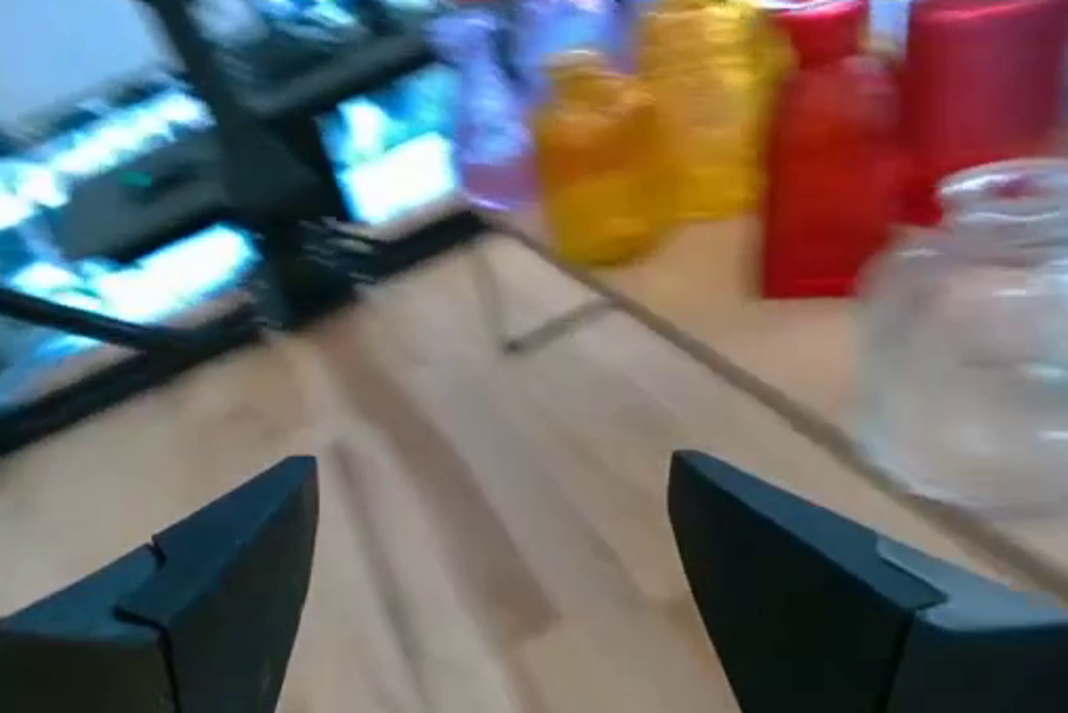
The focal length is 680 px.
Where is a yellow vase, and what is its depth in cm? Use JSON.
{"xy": [596, 123], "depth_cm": 30.5}
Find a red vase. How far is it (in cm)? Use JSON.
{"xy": [829, 207], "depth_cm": 25.0}
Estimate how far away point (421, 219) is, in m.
0.800
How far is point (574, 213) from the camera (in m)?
0.326
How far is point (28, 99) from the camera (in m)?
2.831
